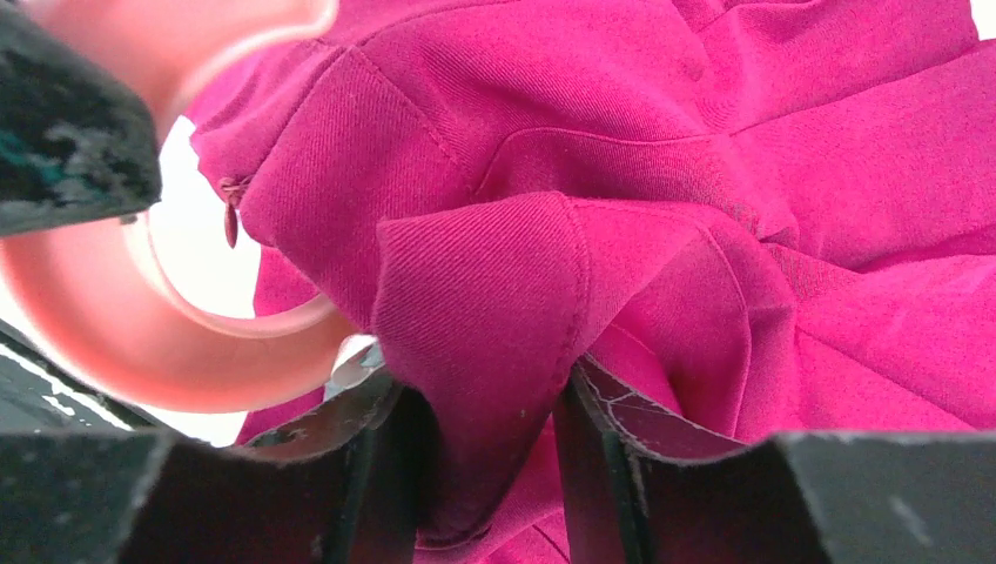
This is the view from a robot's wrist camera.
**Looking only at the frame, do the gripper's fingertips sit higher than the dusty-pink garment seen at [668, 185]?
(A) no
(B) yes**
A

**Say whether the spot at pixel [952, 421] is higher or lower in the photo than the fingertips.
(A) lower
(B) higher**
A

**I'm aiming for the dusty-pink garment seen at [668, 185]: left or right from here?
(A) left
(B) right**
B

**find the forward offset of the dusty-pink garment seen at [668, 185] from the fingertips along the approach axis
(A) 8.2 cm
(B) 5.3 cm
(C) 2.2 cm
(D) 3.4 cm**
D

